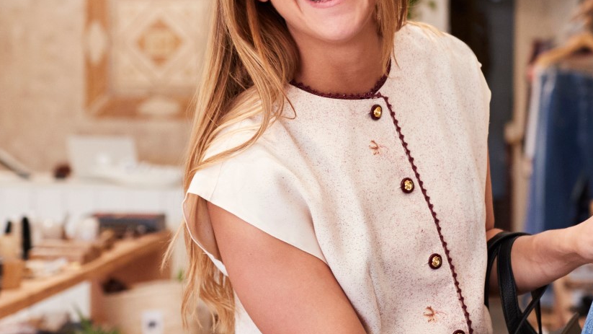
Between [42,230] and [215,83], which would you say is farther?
[42,230]

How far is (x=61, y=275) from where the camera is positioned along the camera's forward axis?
3.18m

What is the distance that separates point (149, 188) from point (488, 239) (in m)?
3.42

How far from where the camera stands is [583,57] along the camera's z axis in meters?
5.90

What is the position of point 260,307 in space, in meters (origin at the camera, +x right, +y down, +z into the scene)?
(-0.05, 0.17, 1.33)

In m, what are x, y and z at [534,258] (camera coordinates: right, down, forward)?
(0.33, 0.13, 1.54)

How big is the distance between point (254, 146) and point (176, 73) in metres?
5.92

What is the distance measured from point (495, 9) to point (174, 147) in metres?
2.87

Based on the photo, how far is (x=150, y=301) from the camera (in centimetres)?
385

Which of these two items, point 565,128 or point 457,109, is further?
point 565,128

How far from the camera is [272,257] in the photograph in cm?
133

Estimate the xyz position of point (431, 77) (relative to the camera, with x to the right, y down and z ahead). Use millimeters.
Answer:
(199, -133, 1602)

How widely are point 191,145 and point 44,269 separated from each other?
1.91 metres

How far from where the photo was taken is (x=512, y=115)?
853 cm

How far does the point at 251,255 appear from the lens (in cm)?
133

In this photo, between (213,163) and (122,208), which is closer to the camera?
(213,163)

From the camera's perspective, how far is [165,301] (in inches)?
152

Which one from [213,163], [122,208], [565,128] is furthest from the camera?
[565,128]

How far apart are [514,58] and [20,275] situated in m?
6.24

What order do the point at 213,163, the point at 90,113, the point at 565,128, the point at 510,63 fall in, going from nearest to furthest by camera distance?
the point at 213,163 < the point at 565,128 < the point at 90,113 < the point at 510,63

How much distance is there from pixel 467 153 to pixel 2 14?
20.5 feet

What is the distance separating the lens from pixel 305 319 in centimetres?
131

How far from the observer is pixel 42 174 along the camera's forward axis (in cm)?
597
